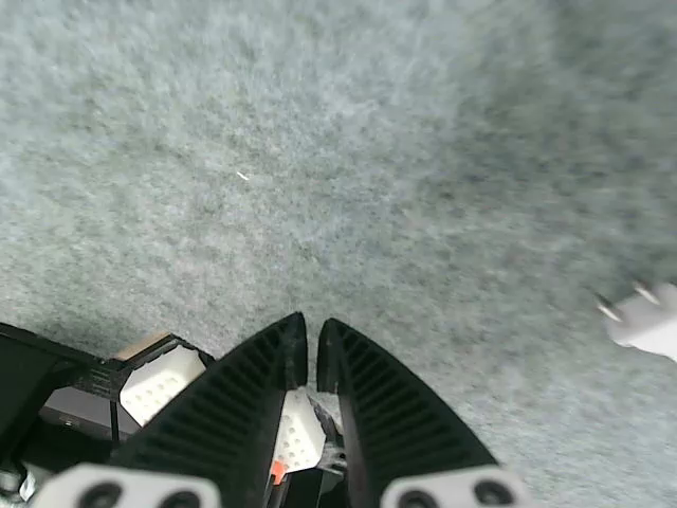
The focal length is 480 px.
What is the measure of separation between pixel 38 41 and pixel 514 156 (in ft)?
0.471

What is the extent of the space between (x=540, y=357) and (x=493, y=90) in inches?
4.52

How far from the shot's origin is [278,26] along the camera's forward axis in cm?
12.6

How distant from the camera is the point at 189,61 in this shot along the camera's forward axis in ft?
0.450

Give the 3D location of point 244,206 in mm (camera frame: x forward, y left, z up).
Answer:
(170, 31, 15)

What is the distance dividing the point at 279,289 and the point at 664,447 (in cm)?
19.0

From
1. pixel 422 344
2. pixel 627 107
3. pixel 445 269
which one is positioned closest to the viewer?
pixel 627 107

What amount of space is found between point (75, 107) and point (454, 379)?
181mm

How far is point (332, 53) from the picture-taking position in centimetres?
12.7

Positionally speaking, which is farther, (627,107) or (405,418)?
(627,107)

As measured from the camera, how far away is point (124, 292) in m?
0.217

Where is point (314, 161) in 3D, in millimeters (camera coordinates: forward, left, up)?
(151, 6, 28)

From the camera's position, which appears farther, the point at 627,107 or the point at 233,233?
the point at 233,233

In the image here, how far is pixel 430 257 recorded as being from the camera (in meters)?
0.169

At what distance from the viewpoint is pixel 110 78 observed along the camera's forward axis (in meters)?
0.146

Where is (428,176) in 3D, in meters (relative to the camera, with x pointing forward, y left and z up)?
(0.147, -0.029, 0.022)

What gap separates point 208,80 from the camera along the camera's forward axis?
0.459 ft

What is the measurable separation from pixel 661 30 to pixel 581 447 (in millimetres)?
194

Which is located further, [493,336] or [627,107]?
[493,336]

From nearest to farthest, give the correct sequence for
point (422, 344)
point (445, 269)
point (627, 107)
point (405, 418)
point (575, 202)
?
point (405, 418) → point (627, 107) → point (575, 202) → point (445, 269) → point (422, 344)

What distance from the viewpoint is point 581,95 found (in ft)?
0.402

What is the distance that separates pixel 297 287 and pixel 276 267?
0.013 m

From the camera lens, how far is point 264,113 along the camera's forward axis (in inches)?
5.64
